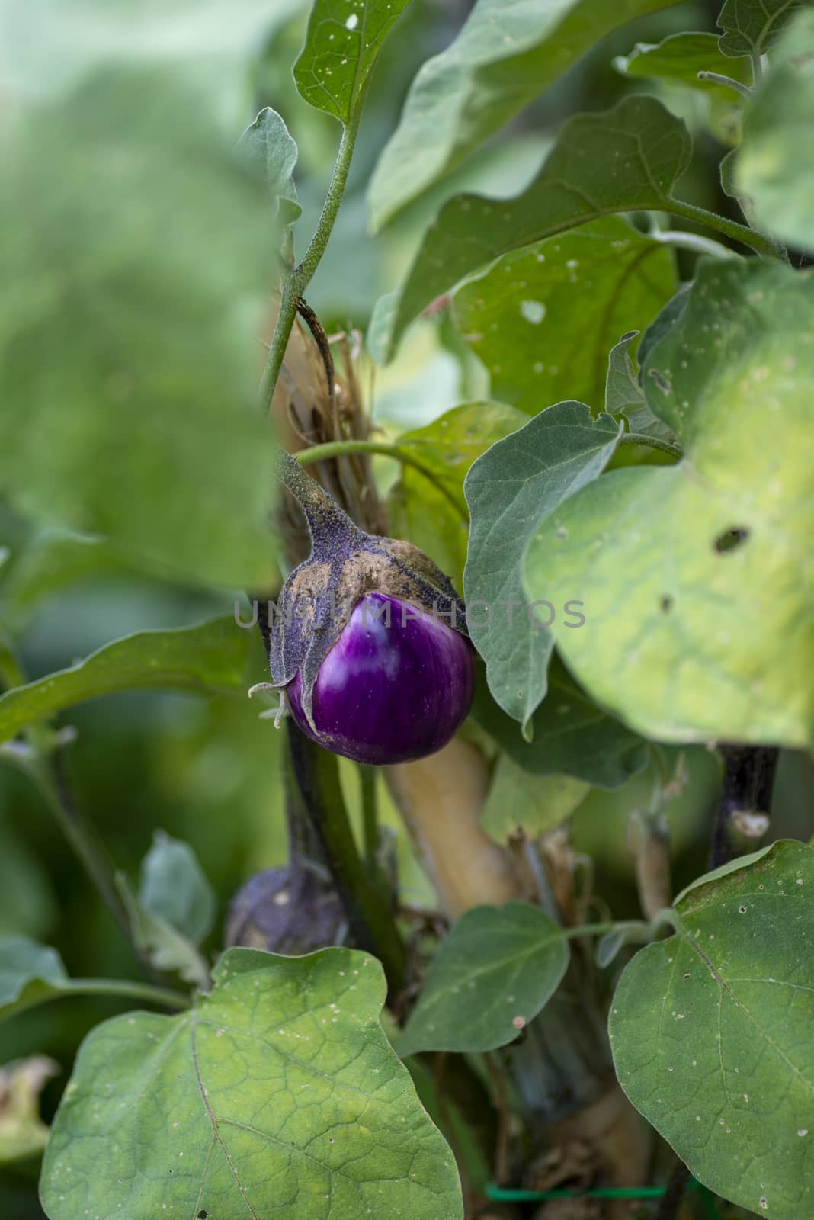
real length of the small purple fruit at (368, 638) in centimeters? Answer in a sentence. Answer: I'd put the small purple fruit at (368, 638) at 10.0 cm.
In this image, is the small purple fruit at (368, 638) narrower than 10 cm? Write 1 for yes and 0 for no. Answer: 1
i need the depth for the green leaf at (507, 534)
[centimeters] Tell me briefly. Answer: Approximately 48.3 cm.
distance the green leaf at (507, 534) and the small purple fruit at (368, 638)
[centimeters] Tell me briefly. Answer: Roughly 5.3 cm in a straight line.
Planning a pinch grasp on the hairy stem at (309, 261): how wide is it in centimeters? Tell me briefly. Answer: Best guess: 0.5 cm.
